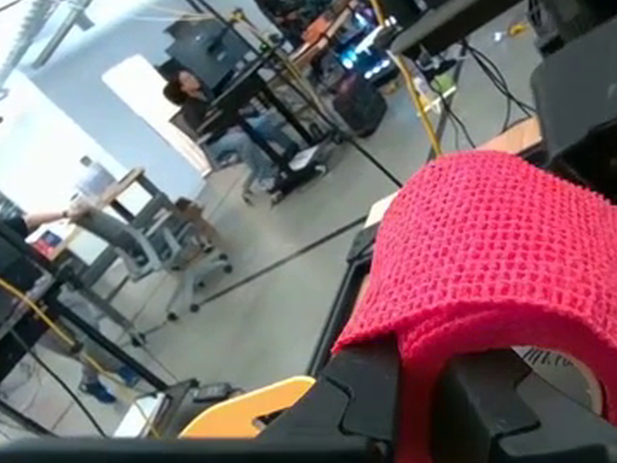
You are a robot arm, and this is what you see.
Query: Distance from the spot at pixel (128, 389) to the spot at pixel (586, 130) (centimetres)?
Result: 340.0
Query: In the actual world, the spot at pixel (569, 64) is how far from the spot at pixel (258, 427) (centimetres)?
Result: 38.2
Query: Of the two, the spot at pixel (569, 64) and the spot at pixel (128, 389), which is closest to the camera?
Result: spot at pixel (569, 64)
